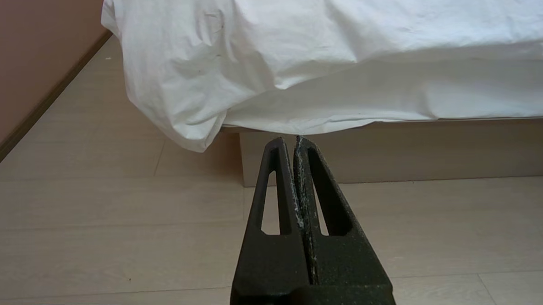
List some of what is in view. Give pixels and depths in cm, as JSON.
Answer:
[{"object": "duvet", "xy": [183, 83], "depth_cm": 59.1}]

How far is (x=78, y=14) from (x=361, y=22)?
1.686 metres

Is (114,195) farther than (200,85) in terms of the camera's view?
Yes

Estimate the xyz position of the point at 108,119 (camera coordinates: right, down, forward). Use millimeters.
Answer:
(-690, -141, 1251)

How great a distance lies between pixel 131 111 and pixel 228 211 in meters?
0.716

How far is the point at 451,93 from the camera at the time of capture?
0.679 metres

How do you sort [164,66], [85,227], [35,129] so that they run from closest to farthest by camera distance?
[164,66]
[85,227]
[35,129]

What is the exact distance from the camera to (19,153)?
1.087 meters

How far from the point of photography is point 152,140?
114.9cm

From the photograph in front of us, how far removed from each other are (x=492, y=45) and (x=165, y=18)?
0.610m

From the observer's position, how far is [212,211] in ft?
2.953

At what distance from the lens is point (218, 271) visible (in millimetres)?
758

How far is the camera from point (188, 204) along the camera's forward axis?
3.023 feet

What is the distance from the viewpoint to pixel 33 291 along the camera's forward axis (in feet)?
2.341

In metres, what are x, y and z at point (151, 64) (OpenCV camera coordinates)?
(-0.230, -0.169, 0.572)

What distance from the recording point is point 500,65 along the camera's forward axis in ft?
2.077

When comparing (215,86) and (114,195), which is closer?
(215,86)

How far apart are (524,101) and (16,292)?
1306 mm
